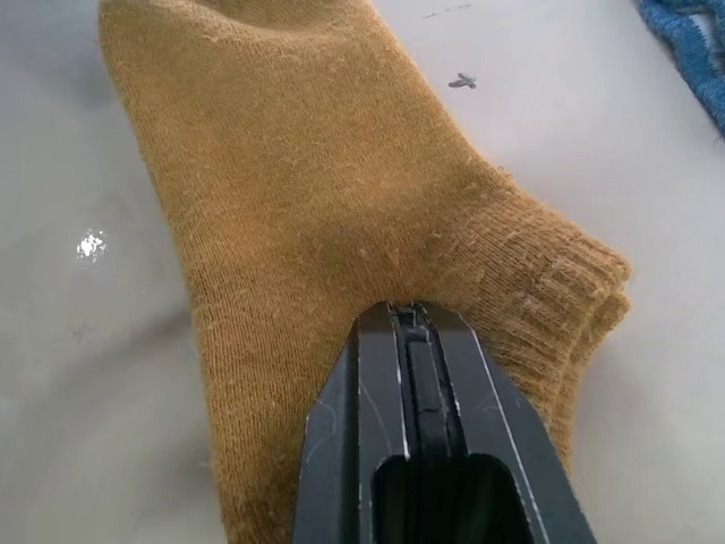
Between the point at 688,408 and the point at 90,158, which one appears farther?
the point at 90,158

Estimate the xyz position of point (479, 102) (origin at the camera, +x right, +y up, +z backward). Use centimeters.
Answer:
(3.8, 5.2, -13.8)

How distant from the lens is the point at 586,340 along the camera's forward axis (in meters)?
0.086

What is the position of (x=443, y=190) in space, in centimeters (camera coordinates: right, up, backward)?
(2.0, 1.8, -10.2)

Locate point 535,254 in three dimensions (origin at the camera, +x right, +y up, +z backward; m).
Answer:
(0.035, 0.003, -0.087)

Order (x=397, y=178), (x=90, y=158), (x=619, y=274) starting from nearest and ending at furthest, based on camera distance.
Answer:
(x=619, y=274) < (x=397, y=178) < (x=90, y=158)

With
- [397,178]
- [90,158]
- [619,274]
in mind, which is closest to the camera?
[619,274]

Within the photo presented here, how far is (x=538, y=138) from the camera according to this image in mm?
131

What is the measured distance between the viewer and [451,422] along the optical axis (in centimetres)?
6.2

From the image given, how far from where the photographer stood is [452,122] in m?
0.109

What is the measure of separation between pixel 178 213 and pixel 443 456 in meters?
0.079

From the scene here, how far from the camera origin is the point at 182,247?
102 mm

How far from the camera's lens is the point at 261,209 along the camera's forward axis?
105 millimetres

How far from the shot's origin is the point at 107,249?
4.60 inches

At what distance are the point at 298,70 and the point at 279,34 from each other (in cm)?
1.4

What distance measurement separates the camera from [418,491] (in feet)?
0.199

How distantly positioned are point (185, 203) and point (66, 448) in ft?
0.198

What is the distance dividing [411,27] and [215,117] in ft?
0.267

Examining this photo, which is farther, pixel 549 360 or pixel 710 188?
pixel 710 188

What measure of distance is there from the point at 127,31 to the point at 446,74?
0.311 ft

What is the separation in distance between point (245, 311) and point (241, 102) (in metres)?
0.056

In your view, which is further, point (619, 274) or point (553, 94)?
point (553, 94)

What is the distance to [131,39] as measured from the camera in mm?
122
